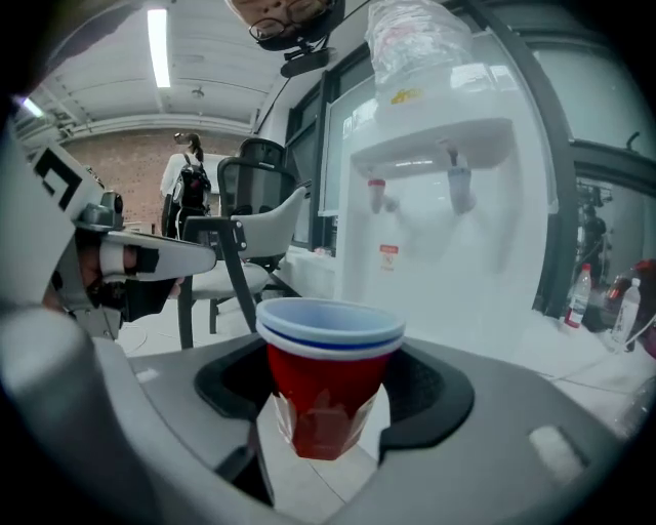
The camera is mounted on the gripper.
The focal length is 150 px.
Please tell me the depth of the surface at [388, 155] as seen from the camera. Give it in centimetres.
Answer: About 20.7 centimetres
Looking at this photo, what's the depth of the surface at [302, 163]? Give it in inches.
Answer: About 71.3 inches
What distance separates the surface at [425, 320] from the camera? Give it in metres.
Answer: About 0.196 metres
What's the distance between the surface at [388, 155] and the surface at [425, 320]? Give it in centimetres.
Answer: About 25.6 centimetres
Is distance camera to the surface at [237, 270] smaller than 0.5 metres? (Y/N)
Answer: Y
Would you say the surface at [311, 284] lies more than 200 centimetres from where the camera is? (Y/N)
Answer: N
